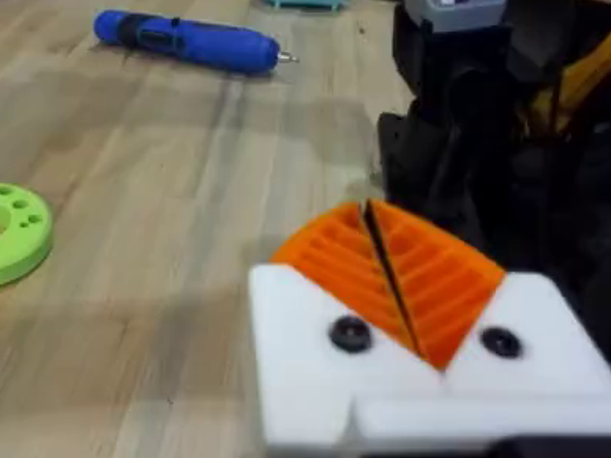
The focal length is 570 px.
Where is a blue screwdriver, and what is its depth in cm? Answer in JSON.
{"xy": [228, 48], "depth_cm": 60.7}
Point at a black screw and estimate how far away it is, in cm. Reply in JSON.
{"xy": [351, 330], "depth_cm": 11.3}
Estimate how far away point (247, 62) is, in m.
0.61
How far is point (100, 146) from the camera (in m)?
0.49
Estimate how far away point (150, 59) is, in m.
0.64
